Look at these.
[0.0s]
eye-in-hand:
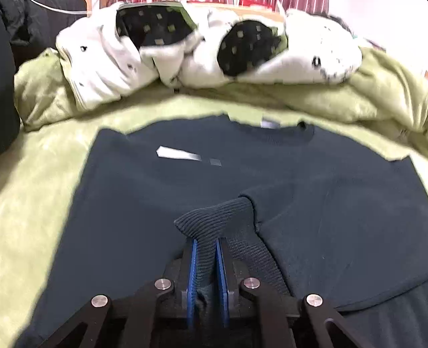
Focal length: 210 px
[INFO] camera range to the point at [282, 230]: 15.5 centimeters
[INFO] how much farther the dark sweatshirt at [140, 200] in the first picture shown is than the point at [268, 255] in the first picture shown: 3.7 centimeters
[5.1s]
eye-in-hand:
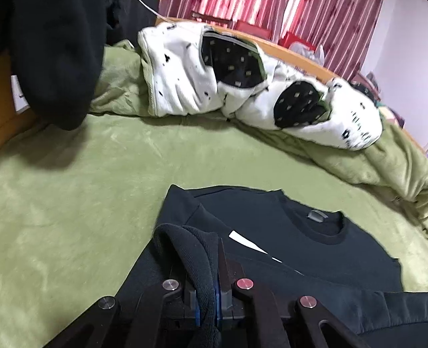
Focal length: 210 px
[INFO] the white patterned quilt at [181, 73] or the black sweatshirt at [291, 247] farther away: the white patterned quilt
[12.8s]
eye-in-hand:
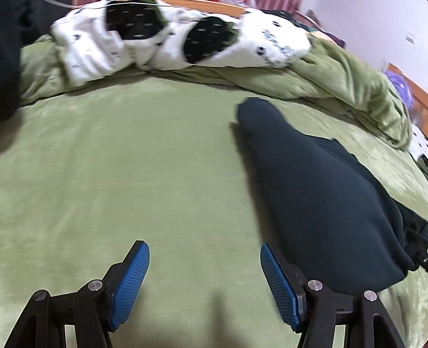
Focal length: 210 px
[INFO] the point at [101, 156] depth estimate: 26.8 centimeters
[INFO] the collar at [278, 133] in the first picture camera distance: 30.1 centimeters
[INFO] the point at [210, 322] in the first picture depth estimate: 9.4 centimeters
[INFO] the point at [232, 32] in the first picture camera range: 34.3 centimeters
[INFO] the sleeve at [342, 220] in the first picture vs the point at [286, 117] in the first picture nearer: the sleeve at [342, 220] in the first picture
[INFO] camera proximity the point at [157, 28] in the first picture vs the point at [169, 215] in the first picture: the point at [169, 215] in the first picture
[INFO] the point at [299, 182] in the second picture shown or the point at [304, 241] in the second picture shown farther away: the point at [299, 182] in the second picture shown
